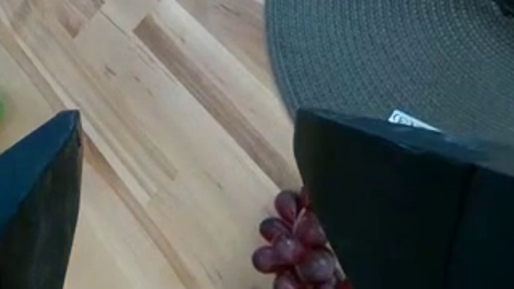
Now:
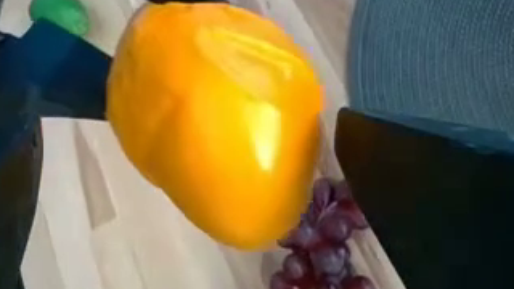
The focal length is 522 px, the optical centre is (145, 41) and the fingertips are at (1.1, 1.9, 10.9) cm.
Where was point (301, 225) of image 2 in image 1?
[278, 241]
